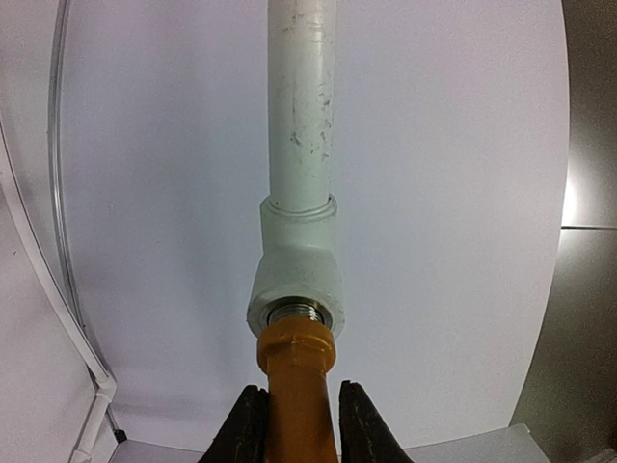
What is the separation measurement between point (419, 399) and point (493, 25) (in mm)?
717

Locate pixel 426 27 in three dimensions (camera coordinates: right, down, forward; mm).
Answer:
(198, -323, 432)

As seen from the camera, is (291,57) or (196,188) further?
(196,188)

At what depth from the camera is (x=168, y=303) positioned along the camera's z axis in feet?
1.716

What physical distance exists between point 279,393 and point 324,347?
0.023 metres

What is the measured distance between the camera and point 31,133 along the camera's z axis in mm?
365

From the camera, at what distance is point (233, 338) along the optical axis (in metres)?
0.540

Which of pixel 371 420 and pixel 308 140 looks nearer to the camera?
pixel 371 420

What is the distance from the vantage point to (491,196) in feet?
1.632

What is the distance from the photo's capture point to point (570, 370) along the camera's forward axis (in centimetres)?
64.6

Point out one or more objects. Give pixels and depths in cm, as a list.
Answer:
- orange tap (295,371): 9.1 cm
- pipe socket (296,280): 12.0 cm

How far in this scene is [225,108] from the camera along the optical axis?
456mm

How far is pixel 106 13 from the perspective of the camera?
408 mm

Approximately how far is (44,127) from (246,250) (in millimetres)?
387

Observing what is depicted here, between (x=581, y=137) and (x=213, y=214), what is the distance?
0.753 metres

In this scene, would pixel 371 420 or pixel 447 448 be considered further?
pixel 447 448

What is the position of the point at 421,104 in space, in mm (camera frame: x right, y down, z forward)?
(184, -195, 462)

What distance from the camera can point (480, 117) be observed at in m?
0.467
